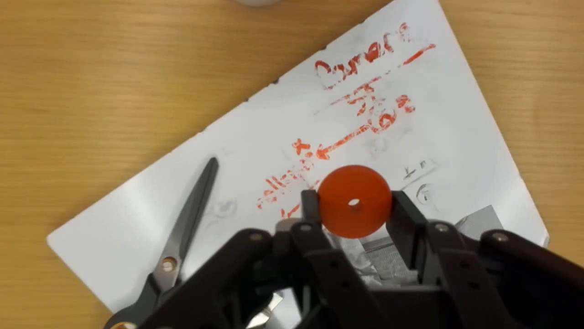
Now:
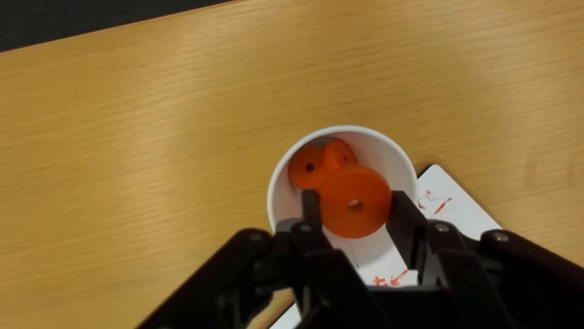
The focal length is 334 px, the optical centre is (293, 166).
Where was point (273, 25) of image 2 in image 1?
out of view
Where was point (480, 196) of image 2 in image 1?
[471, 60]
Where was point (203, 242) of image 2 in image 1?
[53, 24]
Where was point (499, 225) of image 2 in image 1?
[485, 109]
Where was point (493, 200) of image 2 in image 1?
[488, 72]
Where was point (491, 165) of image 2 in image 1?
[502, 15]
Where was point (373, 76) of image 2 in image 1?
out of view
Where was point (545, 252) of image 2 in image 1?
on the gripper
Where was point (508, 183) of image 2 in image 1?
[517, 50]
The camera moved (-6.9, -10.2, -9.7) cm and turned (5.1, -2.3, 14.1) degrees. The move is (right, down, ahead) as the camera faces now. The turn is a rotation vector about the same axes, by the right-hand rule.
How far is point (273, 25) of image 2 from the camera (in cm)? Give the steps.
In image 1: out of view, so can't triangulate
Depth by eye ≈ 28.4 cm
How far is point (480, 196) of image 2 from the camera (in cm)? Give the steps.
In image 1: (471, 60)
Lens distortion: small
Without the rotation = (471, 60) rotated by (-5.1, 2.3, -14.1) degrees = (455, 49)
Disparity in y = 49 − 196 = -147 px
Pixels from centre = 49 − 166 = -117 px
Depth = (focal length × move down − pixels from centre × move ahead) / disparity = (334 × (-10.2) − (-117) × (-9.7)) / (-147) = (-3406.8 − 1134.9) / (-147) = -4541.7 / (-147) = 30.9 cm
